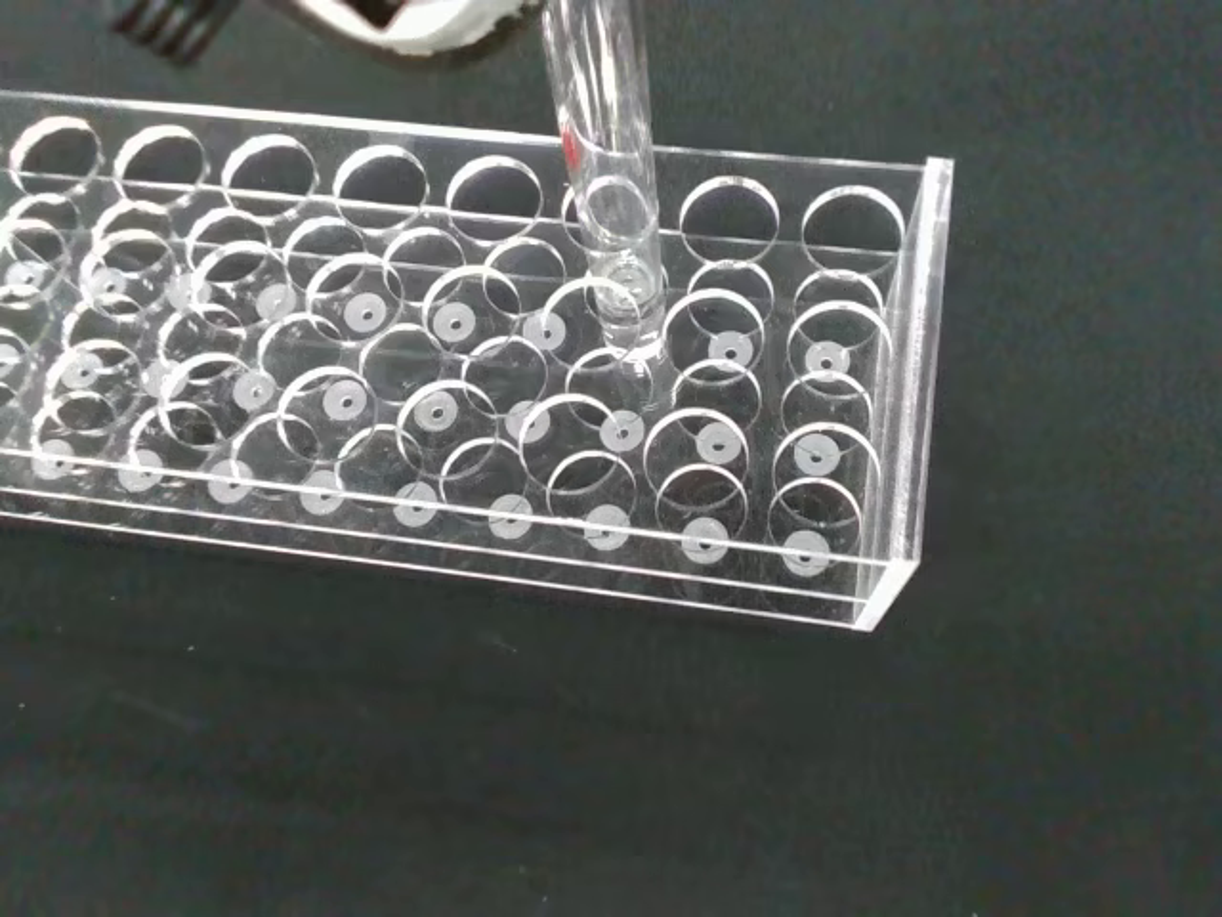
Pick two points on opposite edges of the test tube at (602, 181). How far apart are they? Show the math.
Real span ≈ 1.7 cm
Endpoints: (571, 185), (656, 176)
Apparent span = √((656 - 571)² + (185 - 176)²) = 85 px
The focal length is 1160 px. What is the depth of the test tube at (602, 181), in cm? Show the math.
Distance = focal length · real span / apparent span = 1160 · 1.7 / 85 = 23.2 cm
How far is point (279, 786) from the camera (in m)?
0.277
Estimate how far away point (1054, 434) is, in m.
0.287
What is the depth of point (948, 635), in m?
0.274
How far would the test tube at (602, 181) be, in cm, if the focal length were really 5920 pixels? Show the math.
Distance = focal length · real span / apparent span = 5920 · 1.7 / 85 = 118.4 cm
